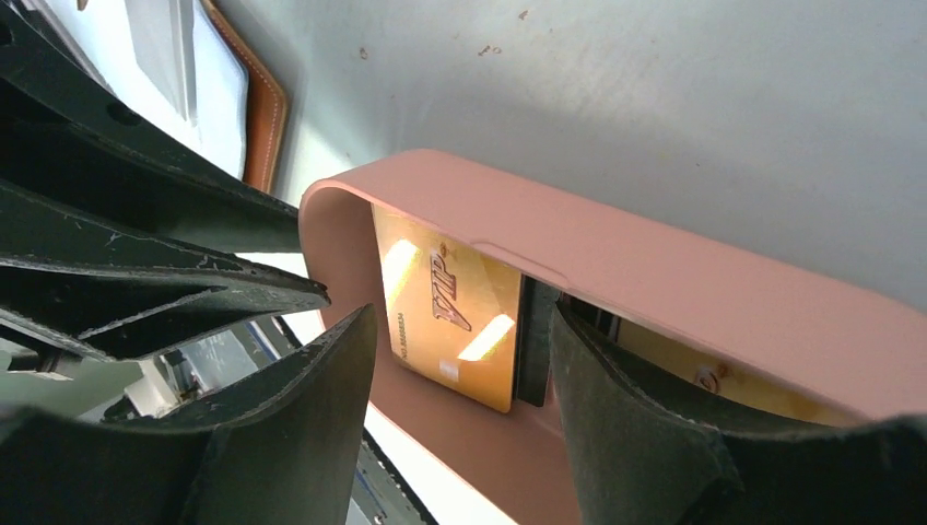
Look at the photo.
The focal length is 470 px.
Please report the left/right offset of the pink tray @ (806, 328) from the gripper. A rough figure will do.
63 mm to the right
